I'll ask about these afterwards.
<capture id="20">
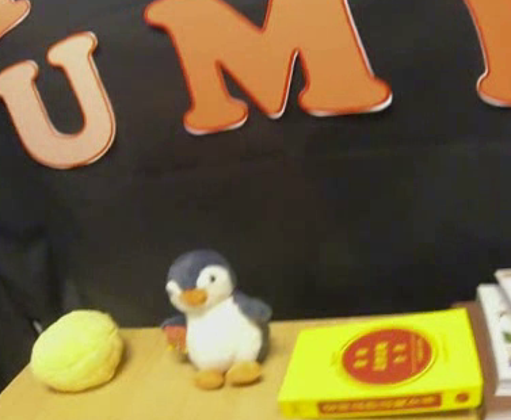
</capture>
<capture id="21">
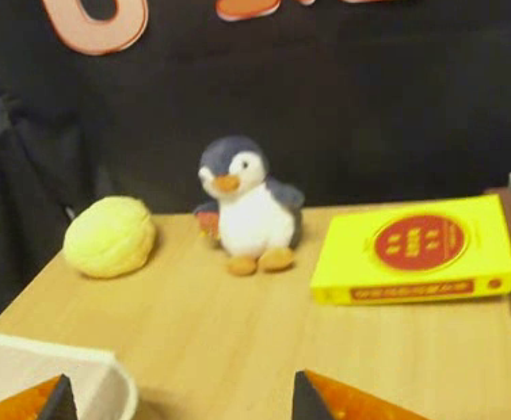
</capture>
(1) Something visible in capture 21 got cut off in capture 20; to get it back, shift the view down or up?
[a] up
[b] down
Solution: b
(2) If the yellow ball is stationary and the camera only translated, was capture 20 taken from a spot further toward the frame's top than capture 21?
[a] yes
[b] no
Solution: a
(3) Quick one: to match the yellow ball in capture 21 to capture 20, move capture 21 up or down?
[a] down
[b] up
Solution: a
